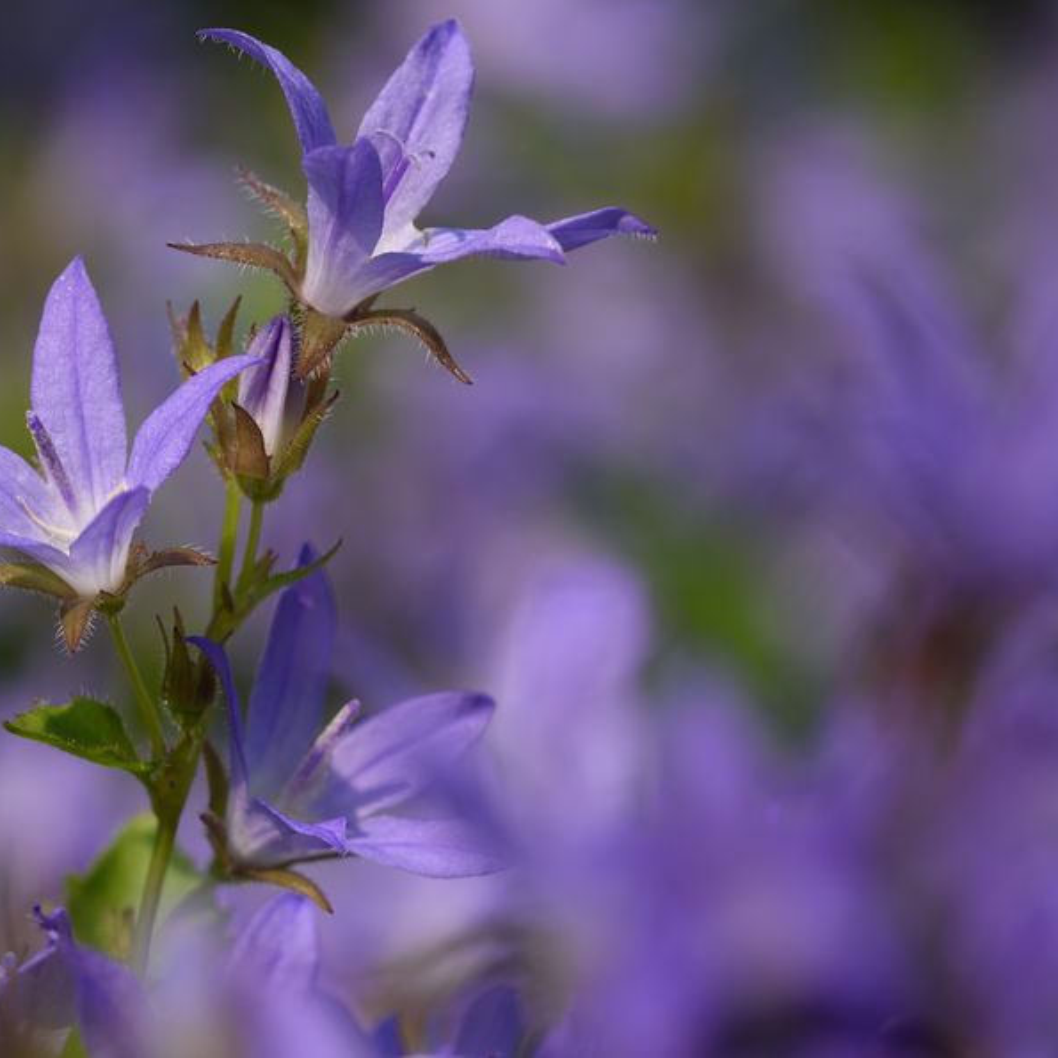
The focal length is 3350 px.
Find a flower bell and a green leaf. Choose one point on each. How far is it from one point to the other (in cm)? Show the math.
Flower bell: at (384, 201), depth ~ 21.7 cm
Green leaf: at (82, 733), depth ~ 20.9 cm
Offset in the image plane ~ 3.9 cm
Depth offset = 21.7 - 20.9 = 0.8 cm
Total distance = sqrt(offset in the image plane**2 + depth offset**2) = sqrt(3.9**2 + 0.8**2) = 4.0 cm
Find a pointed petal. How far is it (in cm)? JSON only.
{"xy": [80, 386], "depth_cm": 21.8}
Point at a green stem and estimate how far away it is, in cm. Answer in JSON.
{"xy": [164, 840], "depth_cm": 20.7}
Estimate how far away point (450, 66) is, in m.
0.228
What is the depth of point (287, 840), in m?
0.213
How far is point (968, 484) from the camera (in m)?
0.322
